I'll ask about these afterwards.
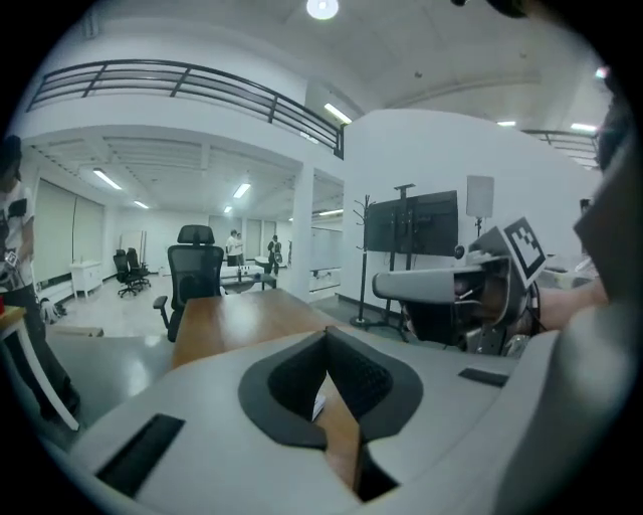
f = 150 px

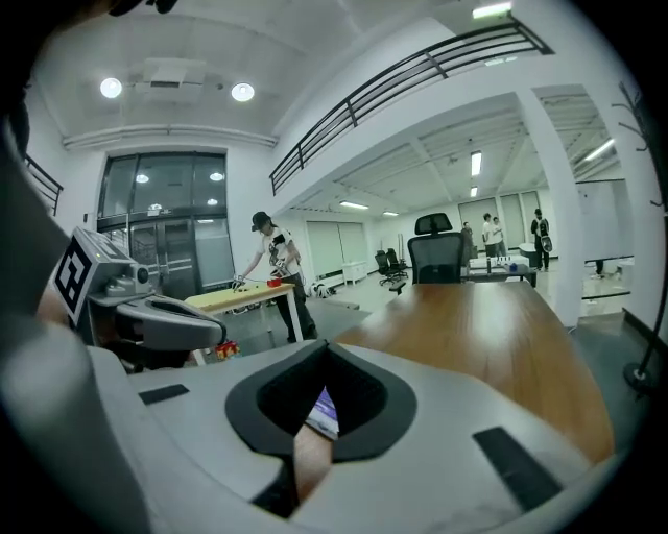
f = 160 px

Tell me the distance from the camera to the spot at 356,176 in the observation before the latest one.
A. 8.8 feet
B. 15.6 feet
A
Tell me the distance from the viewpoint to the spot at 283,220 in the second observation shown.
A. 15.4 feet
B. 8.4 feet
A
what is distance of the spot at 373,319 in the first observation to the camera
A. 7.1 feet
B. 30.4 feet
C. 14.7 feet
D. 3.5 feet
A
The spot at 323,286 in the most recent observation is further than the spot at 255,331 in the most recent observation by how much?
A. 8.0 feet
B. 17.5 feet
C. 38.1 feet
A
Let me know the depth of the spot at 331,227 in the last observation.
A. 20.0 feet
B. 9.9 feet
A
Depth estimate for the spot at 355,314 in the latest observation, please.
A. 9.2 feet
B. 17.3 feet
A
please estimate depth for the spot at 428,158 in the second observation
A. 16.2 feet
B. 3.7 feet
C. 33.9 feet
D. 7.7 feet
D
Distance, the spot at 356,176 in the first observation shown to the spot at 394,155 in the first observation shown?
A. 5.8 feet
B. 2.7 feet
B
